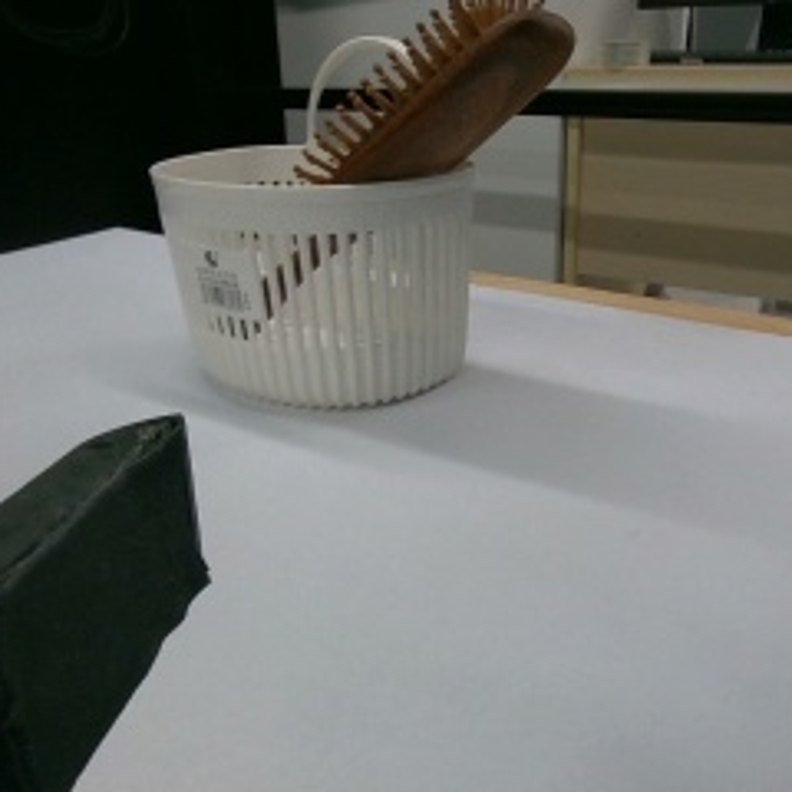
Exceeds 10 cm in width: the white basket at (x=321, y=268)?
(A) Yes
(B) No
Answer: A
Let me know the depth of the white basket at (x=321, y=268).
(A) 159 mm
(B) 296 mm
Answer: B
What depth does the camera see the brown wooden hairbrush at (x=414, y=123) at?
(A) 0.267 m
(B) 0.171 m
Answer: A
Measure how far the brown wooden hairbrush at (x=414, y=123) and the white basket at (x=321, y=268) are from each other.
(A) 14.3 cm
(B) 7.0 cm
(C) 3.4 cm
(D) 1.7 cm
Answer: B
